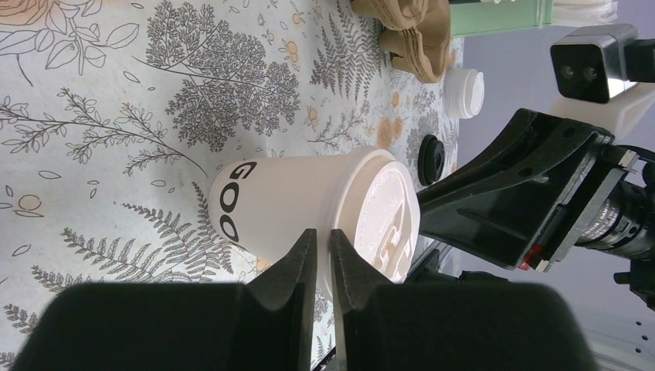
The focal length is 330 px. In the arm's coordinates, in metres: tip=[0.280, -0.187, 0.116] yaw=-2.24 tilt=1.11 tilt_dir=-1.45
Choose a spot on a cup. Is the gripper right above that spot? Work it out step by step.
Cup: at (278, 196)
Spot straight below the gripper: (185, 200)
Gap right in the image: about 0.013 m
Gap up in the image: about 0.009 m
Image right, in the arm's axes = (cos(yaw), sin(yaw)) = (cos(-2.24), sin(-2.24)) = (-0.620, -0.784)
Image up, in the arm's axes = (-sin(yaw), cos(yaw)) = (0.784, -0.620)
Move = gap right * image right + gap up * image up = 0.013 * (-0.620, -0.784) + 0.009 * (0.784, -0.620) = (-0.001, -0.016) m
Target = tip + move = (0.280, -0.187) + (-0.001, -0.016) = (0.279, -0.203) m
Distance to move = sqrt((-0.001)^2 + (-0.016)^2) = 0.016 m
Lined up (within 0.02 m)? 0.016 < 0.02, so yes
